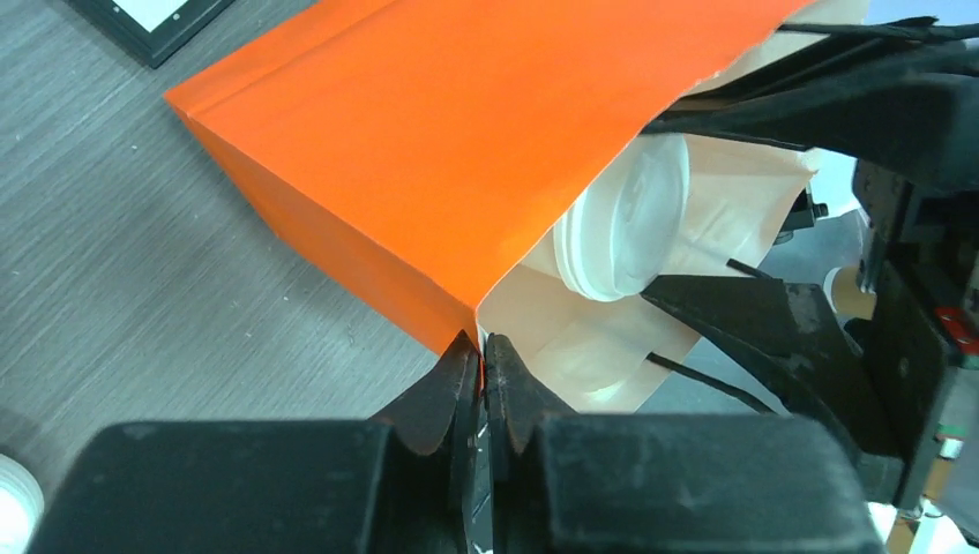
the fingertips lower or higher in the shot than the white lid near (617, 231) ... lower
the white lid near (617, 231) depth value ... 20 centimeters
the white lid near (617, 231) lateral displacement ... right: 5 centimeters
